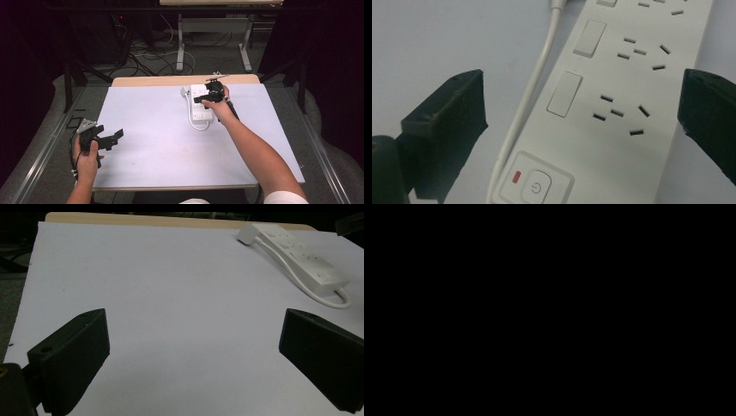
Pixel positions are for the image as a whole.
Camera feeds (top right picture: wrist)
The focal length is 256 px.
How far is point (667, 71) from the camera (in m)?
0.160
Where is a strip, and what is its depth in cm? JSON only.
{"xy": [638, 73], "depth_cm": 16.3}
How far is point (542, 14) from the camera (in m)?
0.231
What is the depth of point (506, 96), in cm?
20.4
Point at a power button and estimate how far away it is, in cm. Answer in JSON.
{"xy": [538, 185], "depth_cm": 14.7}
